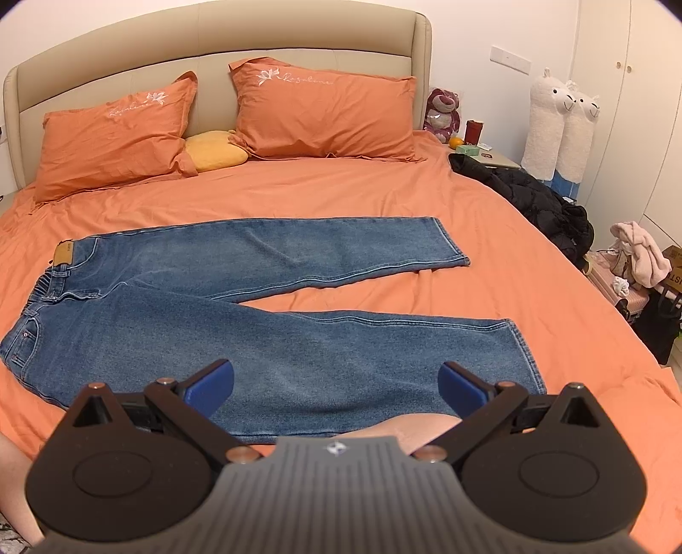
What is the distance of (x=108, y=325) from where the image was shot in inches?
15.73

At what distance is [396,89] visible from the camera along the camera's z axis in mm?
1054

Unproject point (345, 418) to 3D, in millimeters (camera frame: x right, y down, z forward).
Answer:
(14, 162, 375)

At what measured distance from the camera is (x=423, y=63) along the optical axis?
114.5 cm

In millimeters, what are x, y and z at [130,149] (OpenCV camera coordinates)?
(-656, -449, 792)

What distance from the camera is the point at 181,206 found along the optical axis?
0.736 meters

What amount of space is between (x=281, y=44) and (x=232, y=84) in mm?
261

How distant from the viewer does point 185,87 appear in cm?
87.0

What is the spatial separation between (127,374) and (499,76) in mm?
2071

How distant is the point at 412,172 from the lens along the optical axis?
980 millimetres

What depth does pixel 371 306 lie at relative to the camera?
551 mm

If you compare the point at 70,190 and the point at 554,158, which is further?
the point at 554,158

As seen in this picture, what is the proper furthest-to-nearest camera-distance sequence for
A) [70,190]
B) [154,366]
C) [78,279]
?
[70,190] > [78,279] > [154,366]

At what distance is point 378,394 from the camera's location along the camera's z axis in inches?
15.51

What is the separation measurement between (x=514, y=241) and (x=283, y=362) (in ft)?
2.316

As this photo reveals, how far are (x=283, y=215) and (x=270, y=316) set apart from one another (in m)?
0.341
